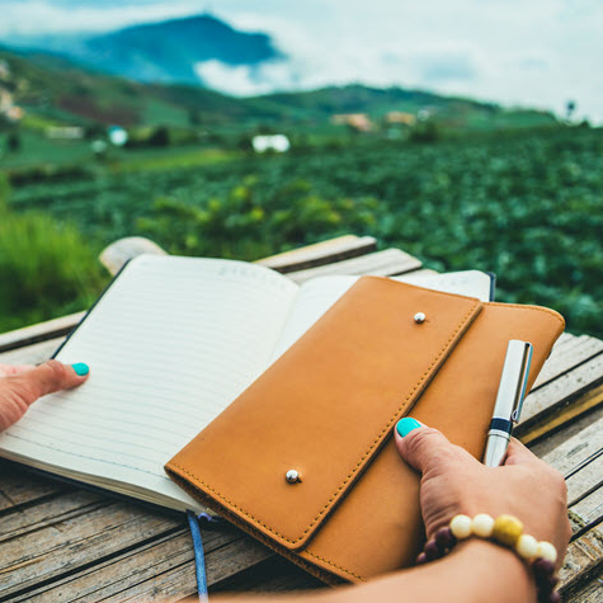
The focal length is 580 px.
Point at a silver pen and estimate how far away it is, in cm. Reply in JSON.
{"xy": [508, 400], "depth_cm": 28.7}
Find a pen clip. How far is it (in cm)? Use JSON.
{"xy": [522, 382], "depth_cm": 28.8}
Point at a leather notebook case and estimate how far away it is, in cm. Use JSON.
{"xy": [357, 425], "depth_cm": 29.2}
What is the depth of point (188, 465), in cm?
28.9
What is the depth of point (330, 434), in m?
0.29
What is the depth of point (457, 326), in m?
0.34
